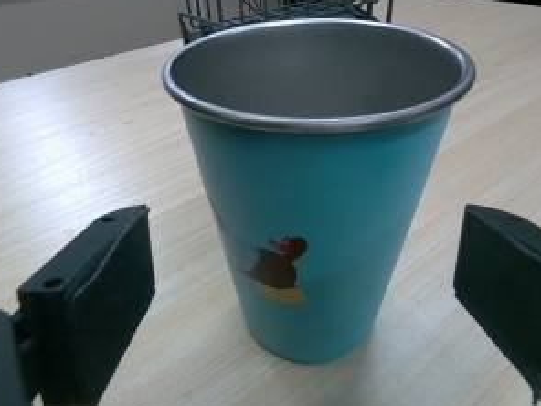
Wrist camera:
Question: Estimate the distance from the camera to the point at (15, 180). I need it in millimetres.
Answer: 282 millimeters

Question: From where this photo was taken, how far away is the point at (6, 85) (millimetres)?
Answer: 436 millimeters

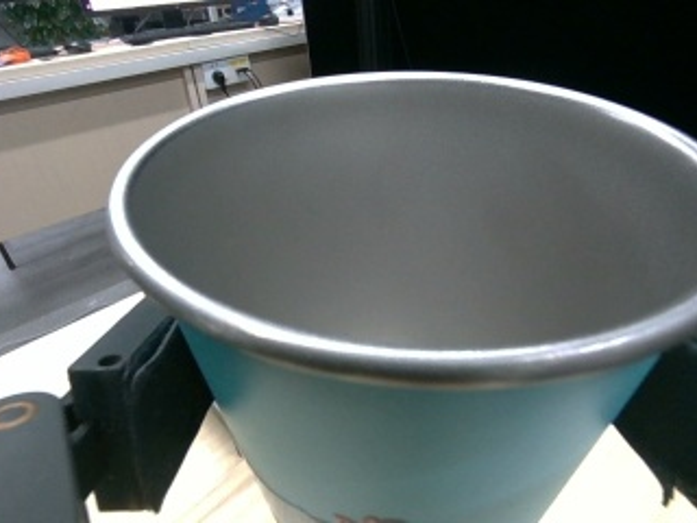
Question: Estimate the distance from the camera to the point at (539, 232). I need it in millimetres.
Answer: 99 millimeters

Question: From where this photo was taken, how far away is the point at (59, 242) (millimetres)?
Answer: 2093 millimeters

